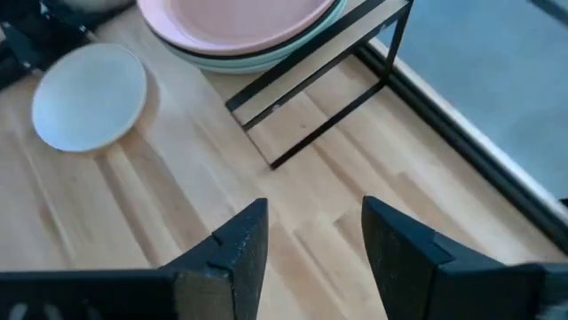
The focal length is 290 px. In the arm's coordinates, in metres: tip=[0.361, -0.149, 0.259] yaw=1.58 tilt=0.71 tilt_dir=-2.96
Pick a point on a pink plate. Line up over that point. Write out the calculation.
Pink plate: pixel (214, 27)
Spot straight below the gripper: (329, 246)
Offset right in the image ≈ -0.087 m
Offset up in the image ≈ 0.169 m
Image right, in the arm's axes = (cos(yaw), sin(yaw)) = (cos(1.58), sin(1.58)) = (-0.009, 1.000)
Image up, in the arm's axes = (-sin(yaw), cos(yaw)) = (-1.000, -0.009)
Move = offset right × image right + offset up × image up = -0.087 × (-0.009, 1.000) + 0.169 × (-1.000, -0.009) = (-0.168, -0.089) m
Goal = tip + move = (0.361, -0.149) + (-0.168, -0.089) = (0.193, -0.238) m
Distance to move = √((-0.168)² + (-0.089)²) = 0.190 m
Lined up already (within 0.02 m)? 0.190 ≥ 0.02, so no
